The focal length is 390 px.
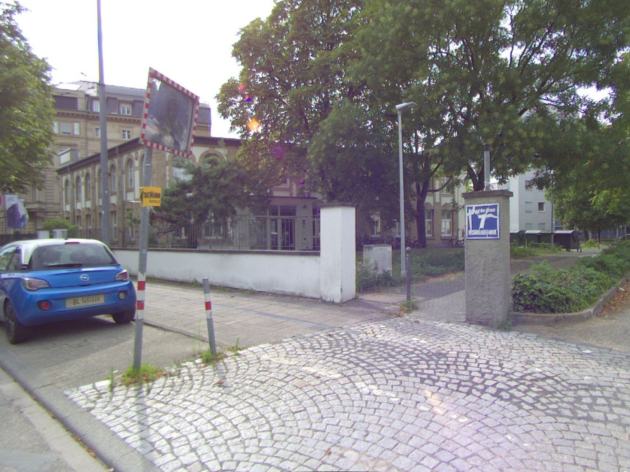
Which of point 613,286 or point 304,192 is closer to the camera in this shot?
point 613,286

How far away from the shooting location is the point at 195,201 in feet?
68.6

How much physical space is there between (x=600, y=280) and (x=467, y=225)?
13.7 ft

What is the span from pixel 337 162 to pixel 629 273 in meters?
10.4

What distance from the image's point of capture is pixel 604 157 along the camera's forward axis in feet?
39.5

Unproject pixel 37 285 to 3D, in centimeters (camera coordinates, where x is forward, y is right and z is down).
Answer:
(598, -407, 71)

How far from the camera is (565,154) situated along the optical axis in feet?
35.3

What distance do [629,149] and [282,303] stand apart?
38.9 ft

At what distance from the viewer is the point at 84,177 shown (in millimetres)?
35567

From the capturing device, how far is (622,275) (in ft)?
33.8

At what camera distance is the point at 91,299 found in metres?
6.32

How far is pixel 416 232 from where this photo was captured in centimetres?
2645

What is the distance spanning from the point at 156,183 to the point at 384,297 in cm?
2194

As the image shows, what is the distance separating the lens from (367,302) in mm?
7763

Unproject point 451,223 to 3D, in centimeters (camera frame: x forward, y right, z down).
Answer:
(3408, 1230, -107)

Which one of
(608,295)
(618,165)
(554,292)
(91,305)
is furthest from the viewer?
(618,165)

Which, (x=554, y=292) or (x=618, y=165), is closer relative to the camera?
(x=554, y=292)

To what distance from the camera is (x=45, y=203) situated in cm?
4748

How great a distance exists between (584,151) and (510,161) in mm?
2261

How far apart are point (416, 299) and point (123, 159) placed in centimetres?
2772

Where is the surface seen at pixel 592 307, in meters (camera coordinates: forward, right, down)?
(6.24, 4.66, 1.16)

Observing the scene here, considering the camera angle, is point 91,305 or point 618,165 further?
point 618,165

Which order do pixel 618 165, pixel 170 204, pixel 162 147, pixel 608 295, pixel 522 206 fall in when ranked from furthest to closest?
pixel 522 206 > pixel 170 204 > pixel 618 165 > pixel 608 295 > pixel 162 147
